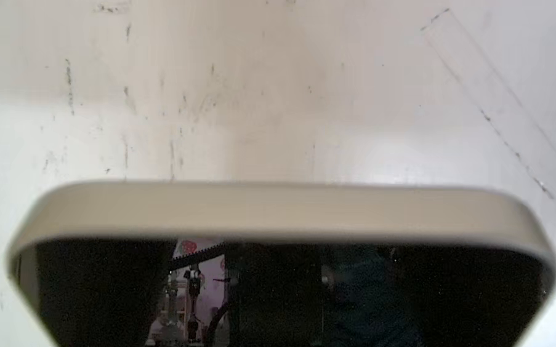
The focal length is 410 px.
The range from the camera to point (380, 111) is 14.9 centimetres.
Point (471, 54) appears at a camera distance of 13.9 centimetres.
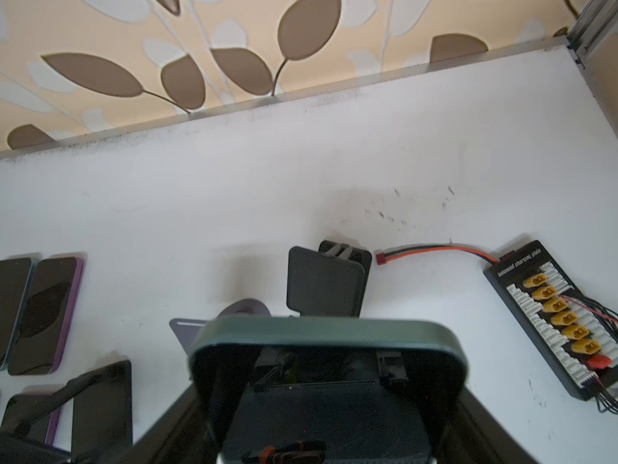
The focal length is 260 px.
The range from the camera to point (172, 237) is 40.9 centimetres.
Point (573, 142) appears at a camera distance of 33.0 centimetres.
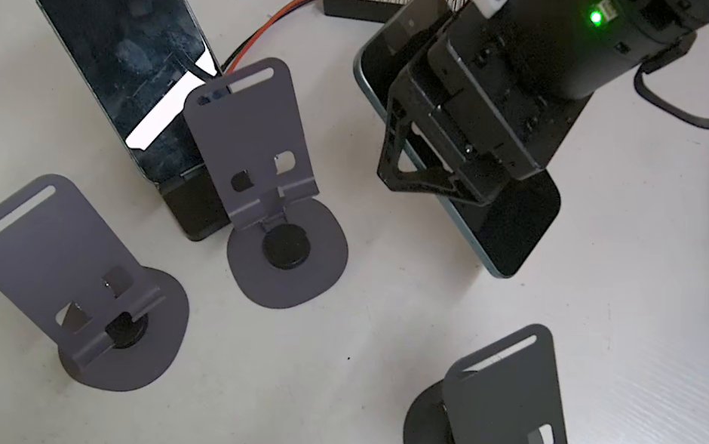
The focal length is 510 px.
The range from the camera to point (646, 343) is 31.9 centimetres.
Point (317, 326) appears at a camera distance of 33.2 centimetres.
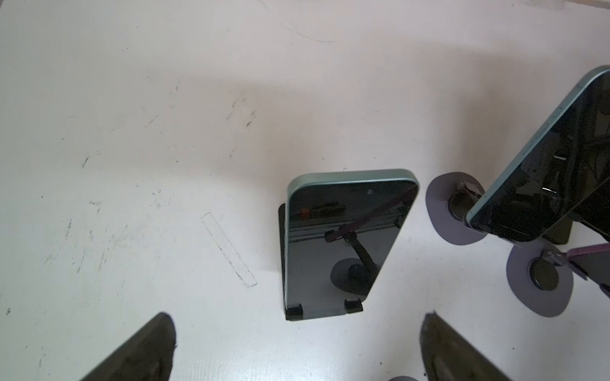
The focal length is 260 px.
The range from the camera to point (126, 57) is 30.2 centimetres.
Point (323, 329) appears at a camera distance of 27.3 centimetres.
